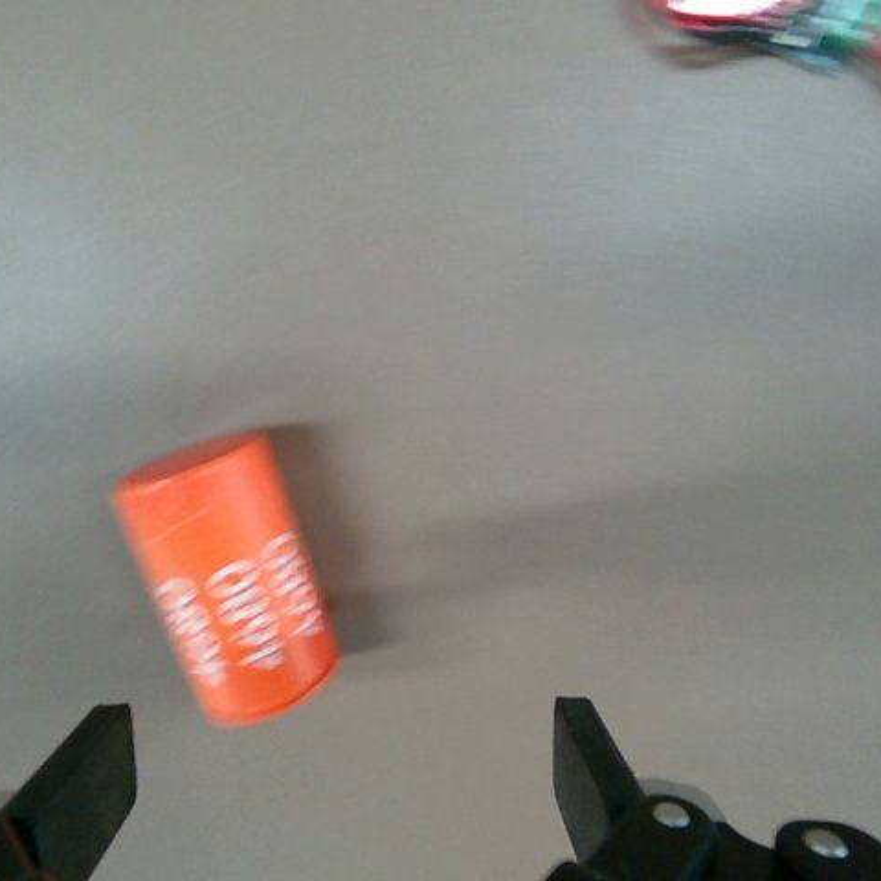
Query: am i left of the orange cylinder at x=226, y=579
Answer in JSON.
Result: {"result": false}
